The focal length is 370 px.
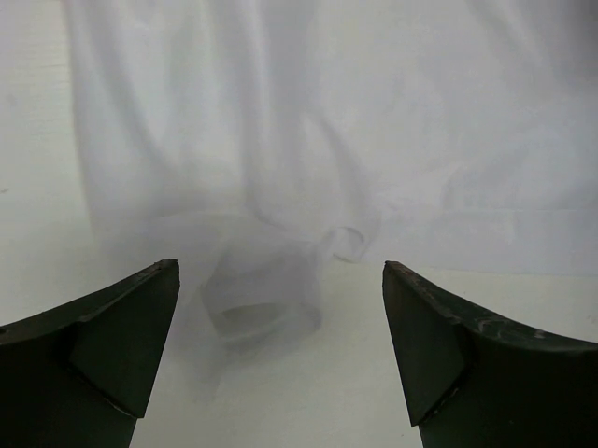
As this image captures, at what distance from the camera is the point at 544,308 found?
32.7 cm

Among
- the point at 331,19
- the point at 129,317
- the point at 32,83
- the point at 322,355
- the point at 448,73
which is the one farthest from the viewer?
the point at 322,355

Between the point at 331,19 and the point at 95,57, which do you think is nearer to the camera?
the point at 95,57

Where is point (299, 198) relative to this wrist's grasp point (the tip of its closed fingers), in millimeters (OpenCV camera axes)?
(10, -37, 101)

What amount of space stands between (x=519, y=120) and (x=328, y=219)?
6.61 inches

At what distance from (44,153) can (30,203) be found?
0.102 feet

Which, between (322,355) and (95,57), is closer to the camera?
(95,57)

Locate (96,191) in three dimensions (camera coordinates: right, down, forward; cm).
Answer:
(-11.8, -2.2, 22.1)

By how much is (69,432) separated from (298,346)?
0.207 m

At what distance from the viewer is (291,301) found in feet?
0.877

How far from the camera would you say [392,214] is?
0.886 feet

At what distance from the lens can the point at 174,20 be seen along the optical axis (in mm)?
210

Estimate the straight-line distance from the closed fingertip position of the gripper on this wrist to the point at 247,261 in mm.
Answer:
106

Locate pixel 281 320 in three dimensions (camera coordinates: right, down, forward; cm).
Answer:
(-0.7, 6.8, 26.9)

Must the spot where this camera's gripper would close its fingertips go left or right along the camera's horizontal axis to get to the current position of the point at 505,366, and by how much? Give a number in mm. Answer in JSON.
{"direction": "right", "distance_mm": 42}

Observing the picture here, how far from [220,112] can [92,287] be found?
13.7 cm

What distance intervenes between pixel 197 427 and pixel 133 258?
0.139 metres

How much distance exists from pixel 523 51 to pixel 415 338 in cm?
26.1

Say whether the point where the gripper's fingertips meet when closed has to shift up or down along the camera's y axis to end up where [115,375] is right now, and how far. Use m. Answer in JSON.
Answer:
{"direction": "down", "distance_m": 0.024}

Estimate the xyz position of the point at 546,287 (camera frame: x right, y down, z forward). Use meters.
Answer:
(0.225, 0.053, 0.321)

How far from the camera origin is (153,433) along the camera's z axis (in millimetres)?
266

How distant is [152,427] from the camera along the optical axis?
0.264 metres

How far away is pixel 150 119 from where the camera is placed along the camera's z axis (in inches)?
8.61

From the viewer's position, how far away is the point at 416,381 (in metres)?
0.109

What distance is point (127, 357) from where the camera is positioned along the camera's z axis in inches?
4.19

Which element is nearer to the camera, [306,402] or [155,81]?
[155,81]

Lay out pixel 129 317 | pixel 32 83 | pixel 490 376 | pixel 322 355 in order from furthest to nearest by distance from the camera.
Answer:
1. pixel 322 355
2. pixel 32 83
3. pixel 129 317
4. pixel 490 376
